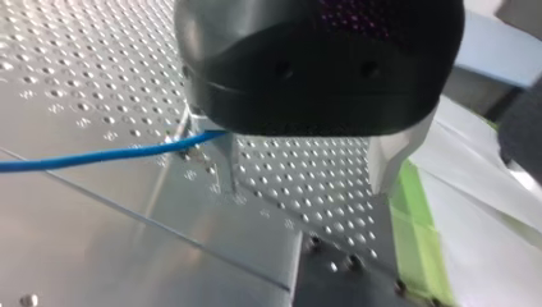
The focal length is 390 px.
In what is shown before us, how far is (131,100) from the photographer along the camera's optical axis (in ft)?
1.022

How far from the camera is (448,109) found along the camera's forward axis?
2.600 ft

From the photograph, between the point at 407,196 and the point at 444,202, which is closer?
the point at 407,196

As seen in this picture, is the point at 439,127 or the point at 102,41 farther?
the point at 439,127

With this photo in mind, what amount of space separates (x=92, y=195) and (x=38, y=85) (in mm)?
107

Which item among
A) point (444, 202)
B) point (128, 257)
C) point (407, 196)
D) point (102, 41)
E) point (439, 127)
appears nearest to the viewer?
point (128, 257)

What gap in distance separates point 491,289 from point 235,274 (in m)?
0.249

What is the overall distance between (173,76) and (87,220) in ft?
0.643

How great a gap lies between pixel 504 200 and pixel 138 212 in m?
0.513

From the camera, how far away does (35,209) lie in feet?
0.663

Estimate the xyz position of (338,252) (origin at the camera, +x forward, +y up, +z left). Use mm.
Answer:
(279, -63, -45)

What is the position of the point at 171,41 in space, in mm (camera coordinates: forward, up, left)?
(426, 135, 113)

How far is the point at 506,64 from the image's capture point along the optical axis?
0.877m

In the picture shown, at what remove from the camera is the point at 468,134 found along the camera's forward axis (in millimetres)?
763

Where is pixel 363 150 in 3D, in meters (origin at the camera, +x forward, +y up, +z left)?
(0.440, 0.017, -0.100)

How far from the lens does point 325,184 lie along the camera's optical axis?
0.348 m

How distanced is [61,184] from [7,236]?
0.142 feet

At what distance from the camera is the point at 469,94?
89.1 cm

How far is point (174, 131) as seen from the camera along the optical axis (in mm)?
307

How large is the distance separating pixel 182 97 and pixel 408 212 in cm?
24.0

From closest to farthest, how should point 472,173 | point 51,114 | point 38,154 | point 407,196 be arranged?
point 38,154, point 51,114, point 407,196, point 472,173

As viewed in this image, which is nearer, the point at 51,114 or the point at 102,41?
the point at 51,114

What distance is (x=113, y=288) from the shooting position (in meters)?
0.190
